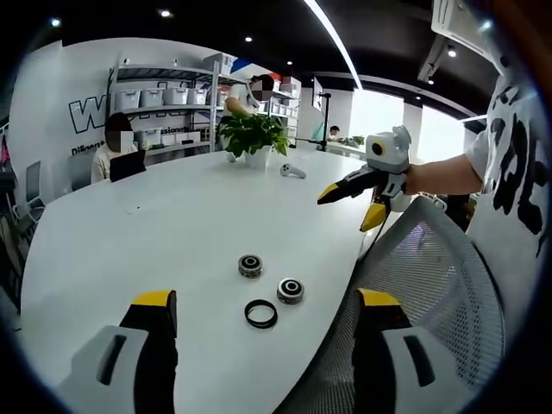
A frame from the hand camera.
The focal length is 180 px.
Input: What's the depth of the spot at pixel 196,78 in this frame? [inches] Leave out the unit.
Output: 83.4
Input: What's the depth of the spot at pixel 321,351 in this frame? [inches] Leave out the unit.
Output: 7.4
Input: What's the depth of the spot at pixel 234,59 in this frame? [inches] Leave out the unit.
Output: 103.4
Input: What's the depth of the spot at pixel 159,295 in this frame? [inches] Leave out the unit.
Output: 3.4
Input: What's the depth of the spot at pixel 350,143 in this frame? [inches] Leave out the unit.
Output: 142.8
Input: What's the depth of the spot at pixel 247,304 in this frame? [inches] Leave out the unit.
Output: 9.6
